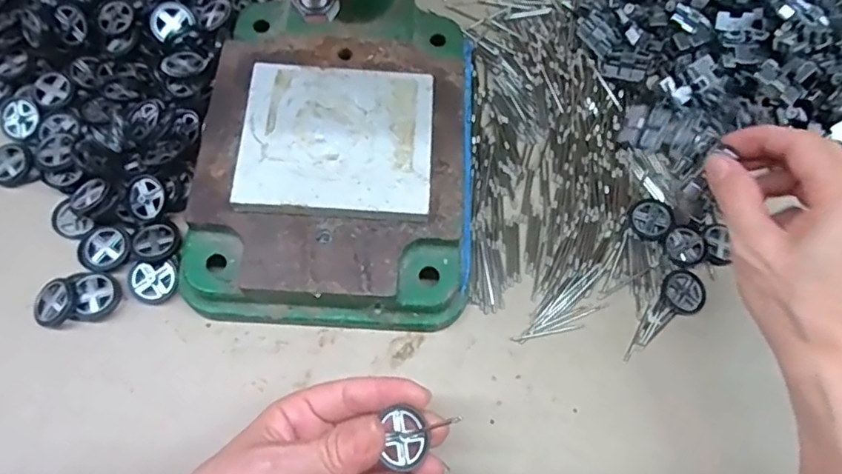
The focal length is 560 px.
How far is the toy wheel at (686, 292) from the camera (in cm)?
34.8
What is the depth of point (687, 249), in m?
0.354
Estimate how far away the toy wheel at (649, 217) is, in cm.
36.3
